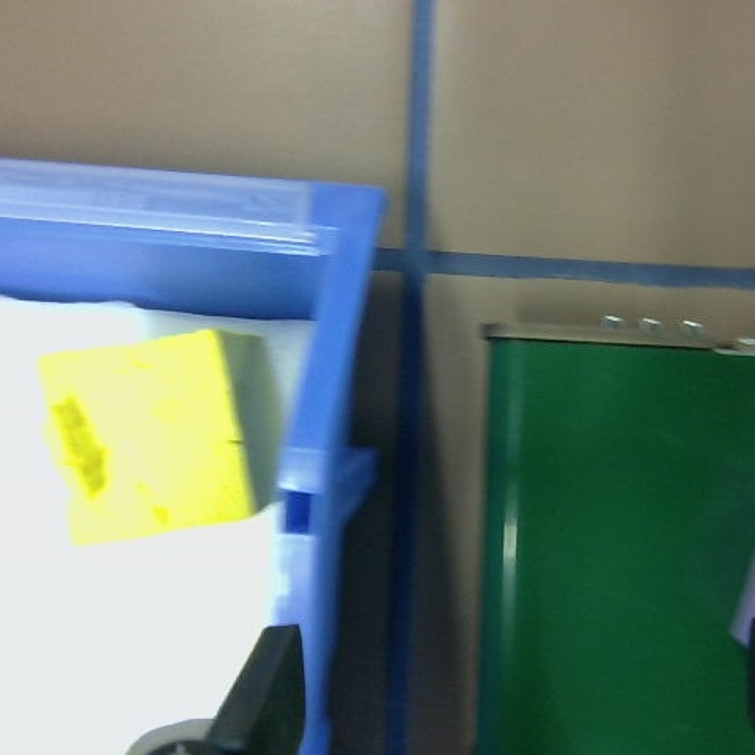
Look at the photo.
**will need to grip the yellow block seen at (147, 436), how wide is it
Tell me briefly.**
Roughly 2.3 inches.

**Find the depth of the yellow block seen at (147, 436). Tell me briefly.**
Depth: 9.0 inches.

